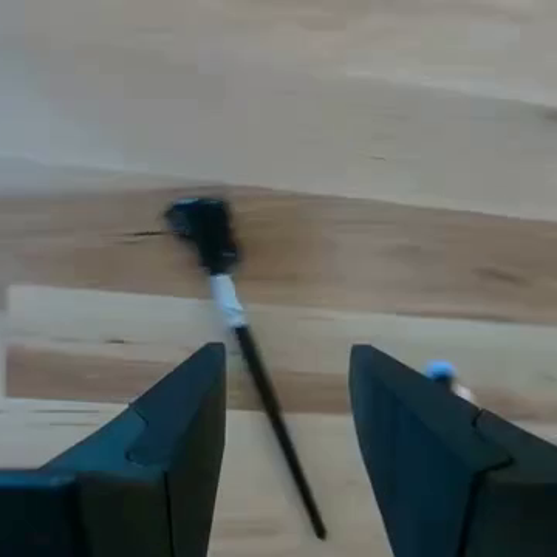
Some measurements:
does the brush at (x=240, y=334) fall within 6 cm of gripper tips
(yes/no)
no
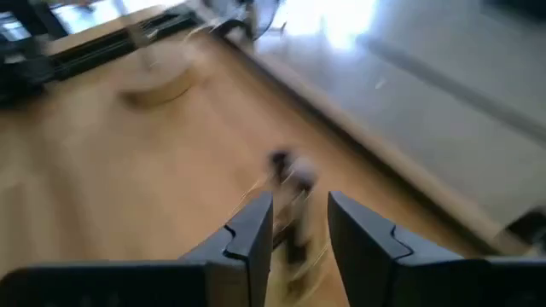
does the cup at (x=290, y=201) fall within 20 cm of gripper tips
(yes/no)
yes
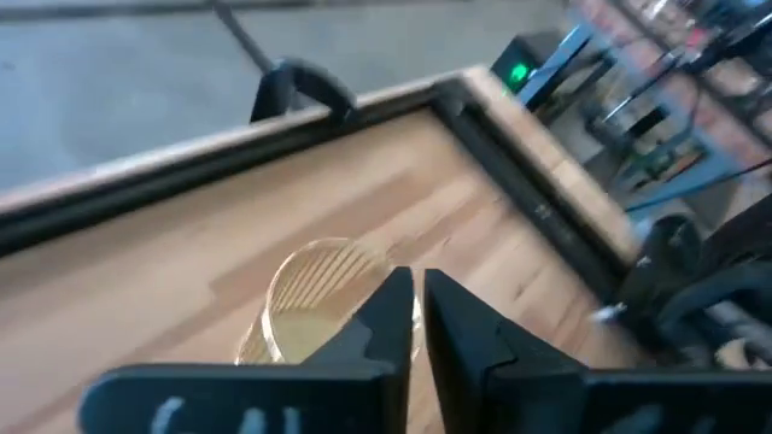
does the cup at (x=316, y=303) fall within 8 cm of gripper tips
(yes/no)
no
